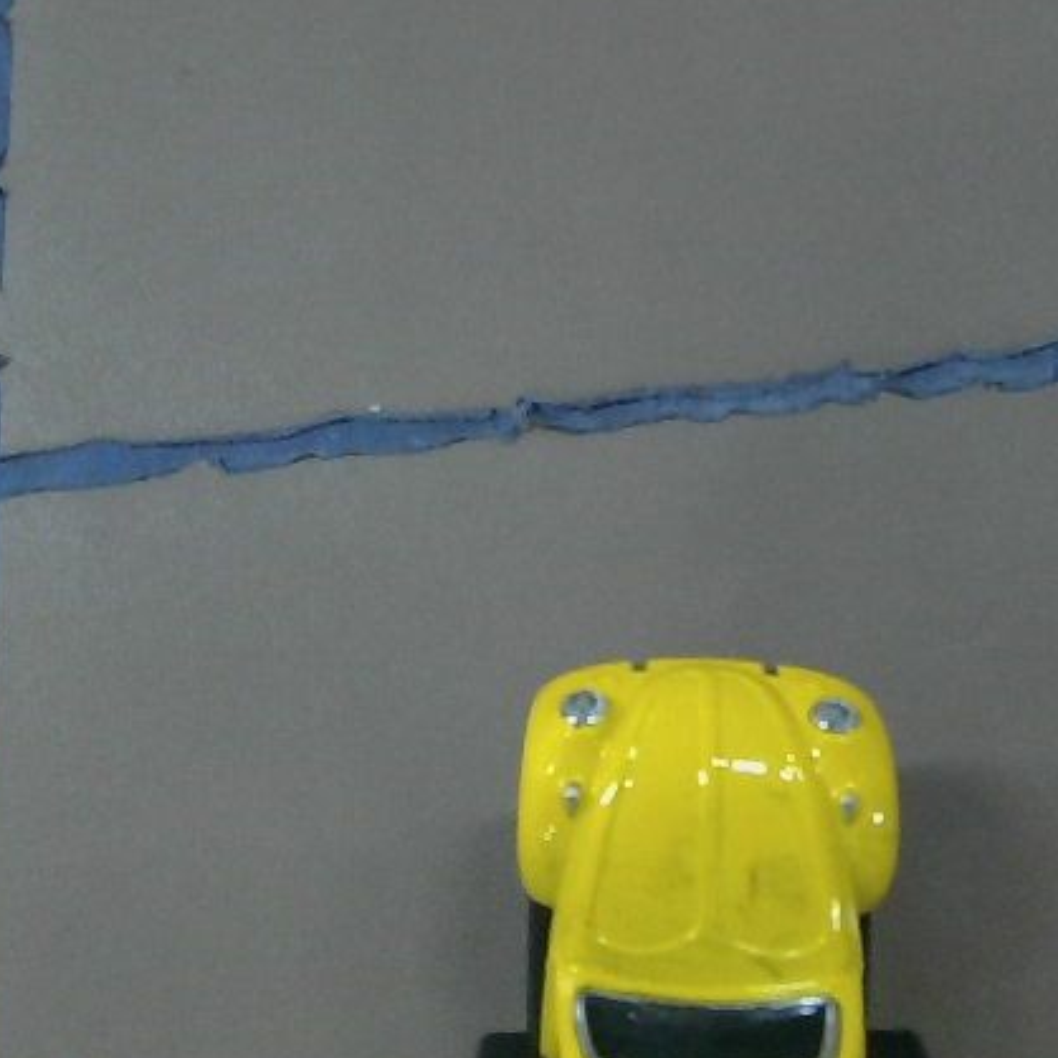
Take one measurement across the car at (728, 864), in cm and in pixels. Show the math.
True size ≈ 4.5 cm
Opposite edges: (520, 864), (894, 864)
Size in pixels = 894 - 520 = 374 px
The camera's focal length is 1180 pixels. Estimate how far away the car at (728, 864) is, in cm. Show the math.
Depth = focal length · true size / size in pixels = 1180 · 4.5 / 374 = 14.2 cm
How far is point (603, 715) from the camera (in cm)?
14.5
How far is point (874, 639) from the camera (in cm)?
20.2
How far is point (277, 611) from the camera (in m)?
0.21
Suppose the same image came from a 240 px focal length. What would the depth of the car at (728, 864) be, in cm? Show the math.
Depth = focal length · true size / size in pixels = 240 · 4.5 / 374 = 2.9 cm
